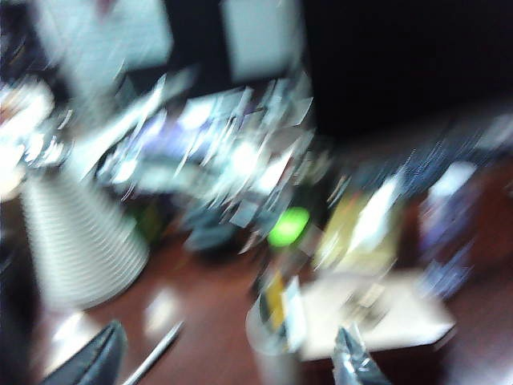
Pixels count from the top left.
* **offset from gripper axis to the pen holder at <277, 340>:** 2.3 cm to the right; 26.1 cm down
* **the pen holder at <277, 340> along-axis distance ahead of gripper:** 19.0 cm
